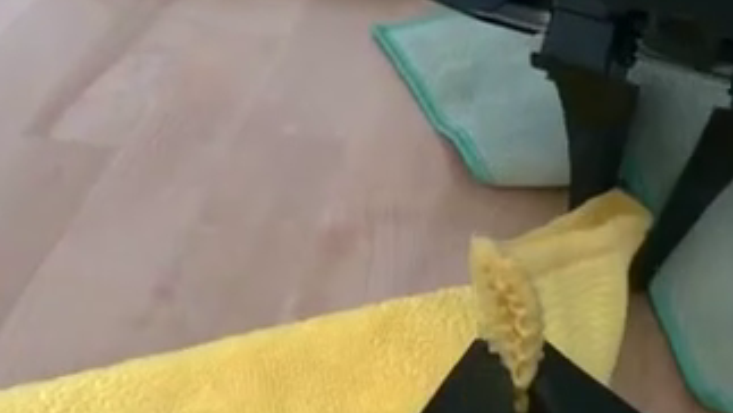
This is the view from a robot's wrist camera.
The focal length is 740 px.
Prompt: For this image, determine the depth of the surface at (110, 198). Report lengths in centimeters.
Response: Somewhere near 30.9 centimeters.

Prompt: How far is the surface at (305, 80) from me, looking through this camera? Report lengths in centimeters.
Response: The surface at (305, 80) sits about 35.7 centimeters away.

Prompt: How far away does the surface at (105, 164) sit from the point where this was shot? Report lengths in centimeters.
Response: I'd say 32.3 centimeters.

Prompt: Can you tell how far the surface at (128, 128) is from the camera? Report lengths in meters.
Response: The surface at (128, 128) sits about 0.339 meters away.

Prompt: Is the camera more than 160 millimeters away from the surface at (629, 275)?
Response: Yep

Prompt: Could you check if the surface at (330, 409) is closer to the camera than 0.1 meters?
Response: Nope

